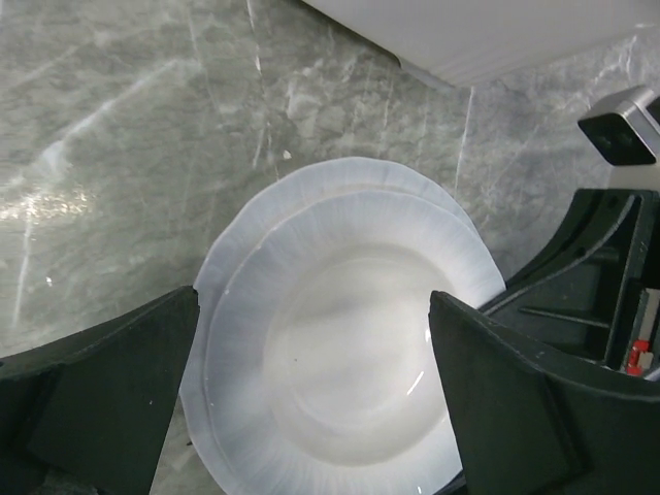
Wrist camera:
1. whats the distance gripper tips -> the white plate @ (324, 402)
about 11.8 centimetres
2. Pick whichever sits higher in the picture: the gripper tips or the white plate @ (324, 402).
the gripper tips
